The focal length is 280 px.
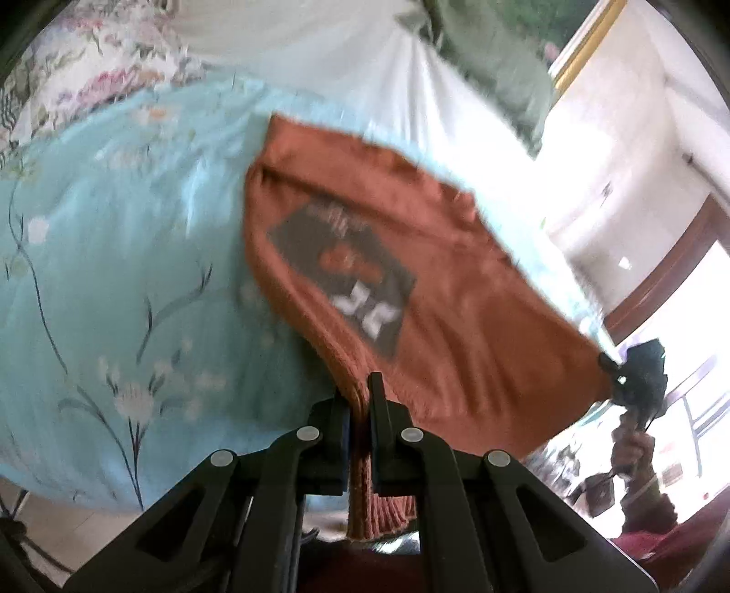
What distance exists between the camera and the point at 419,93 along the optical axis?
54.7cm

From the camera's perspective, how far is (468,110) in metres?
0.603

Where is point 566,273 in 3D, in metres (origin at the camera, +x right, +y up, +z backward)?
(0.694, 0.107, -0.754)

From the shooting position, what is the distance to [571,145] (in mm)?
769

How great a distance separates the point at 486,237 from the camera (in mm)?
499

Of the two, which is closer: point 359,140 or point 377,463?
point 377,463

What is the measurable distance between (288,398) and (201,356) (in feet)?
0.195

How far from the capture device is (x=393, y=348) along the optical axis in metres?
0.219

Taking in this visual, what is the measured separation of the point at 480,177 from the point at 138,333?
0.914 meters

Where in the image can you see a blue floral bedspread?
(114, 256)

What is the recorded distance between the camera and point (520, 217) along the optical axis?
2.653ft

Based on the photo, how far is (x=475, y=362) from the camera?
0.252 m

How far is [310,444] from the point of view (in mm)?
71

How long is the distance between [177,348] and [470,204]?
0.596 meters

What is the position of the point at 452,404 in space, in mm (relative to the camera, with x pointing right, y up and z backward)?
(75, -80, -210)

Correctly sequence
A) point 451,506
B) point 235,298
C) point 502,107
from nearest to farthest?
point 451,506 < point 235,298 < point 502,107

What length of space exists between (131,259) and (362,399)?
0.188 metres

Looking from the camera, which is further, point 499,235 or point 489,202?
point 489,202
